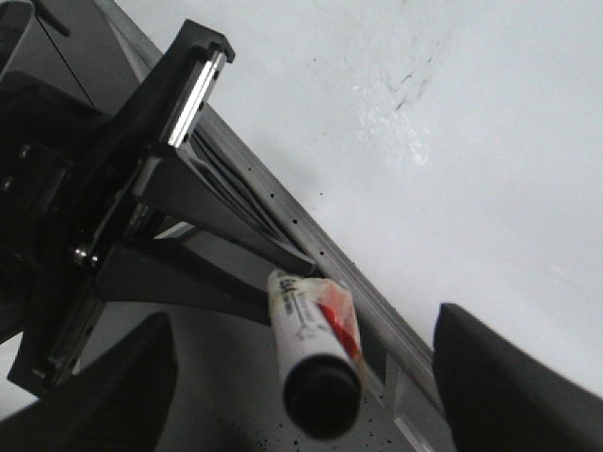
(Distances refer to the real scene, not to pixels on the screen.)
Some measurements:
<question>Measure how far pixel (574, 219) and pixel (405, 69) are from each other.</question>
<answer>0.120 m</answer>
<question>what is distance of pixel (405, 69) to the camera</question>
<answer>0.262 m</answer>
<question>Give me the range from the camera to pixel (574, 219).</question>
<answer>0.202 m</answer>
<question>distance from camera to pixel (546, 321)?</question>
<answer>0.207 m</answer>
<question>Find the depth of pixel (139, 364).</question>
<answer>0.091 m</answer>
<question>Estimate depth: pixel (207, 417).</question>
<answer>1.186 m</answer>
